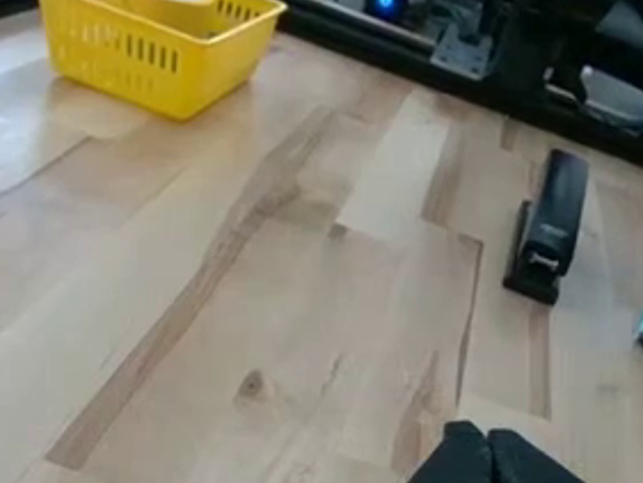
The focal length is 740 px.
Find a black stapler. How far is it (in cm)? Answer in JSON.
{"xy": [545, 230], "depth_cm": 43.8}
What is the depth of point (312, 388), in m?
0.298
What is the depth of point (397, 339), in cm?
33.6
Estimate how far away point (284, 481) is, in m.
0.260
